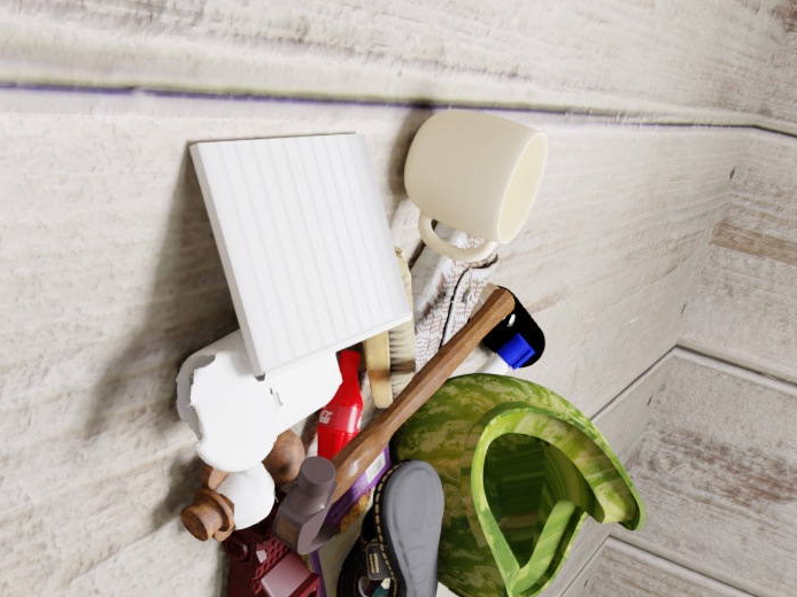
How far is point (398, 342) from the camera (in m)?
0.866
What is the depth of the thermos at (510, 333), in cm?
118.0
